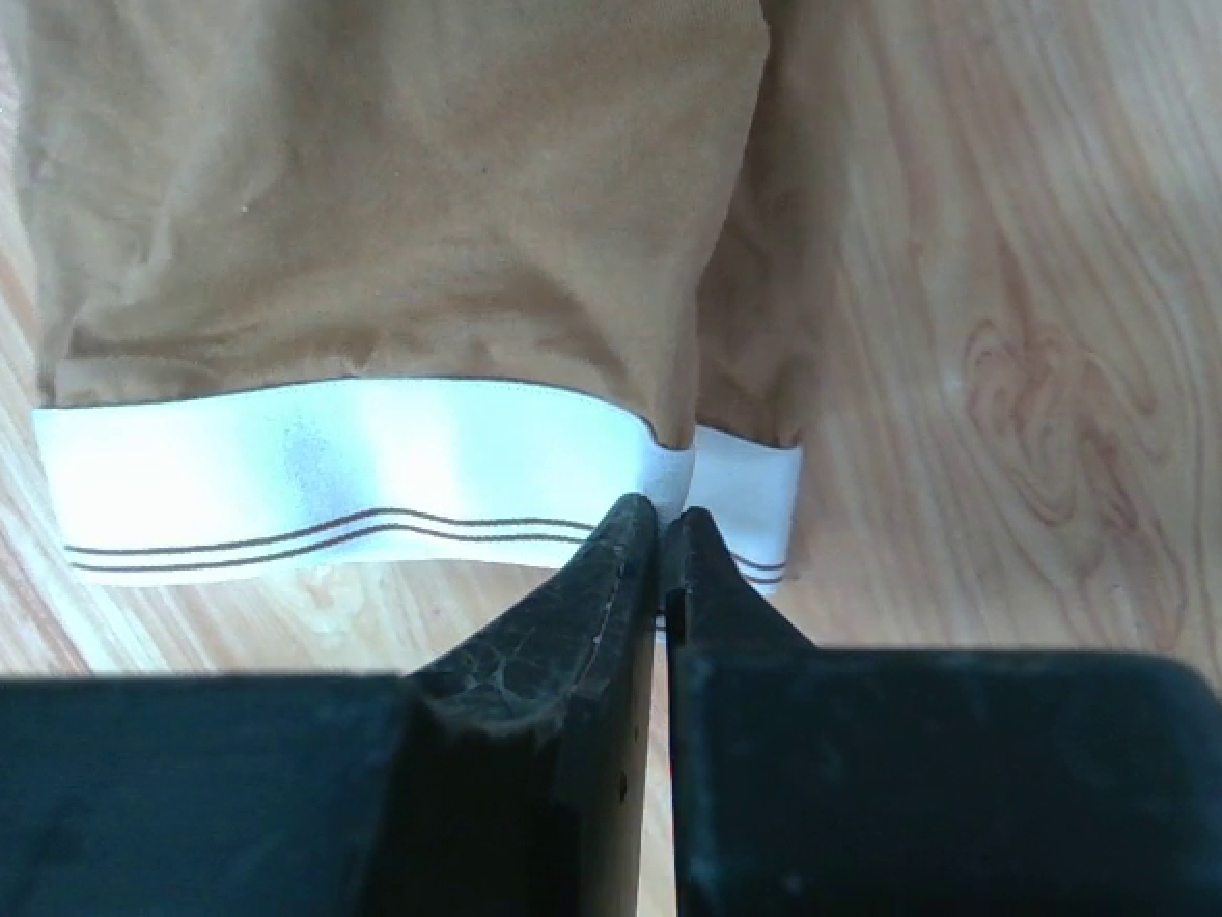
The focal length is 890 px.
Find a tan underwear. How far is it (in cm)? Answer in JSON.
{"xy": [411, 295], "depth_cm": 14.8}
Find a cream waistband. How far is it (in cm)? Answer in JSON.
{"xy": [355, 469], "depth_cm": 15.9}
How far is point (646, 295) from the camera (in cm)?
13.4
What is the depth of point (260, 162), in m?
0.14
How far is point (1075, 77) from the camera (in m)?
0.15
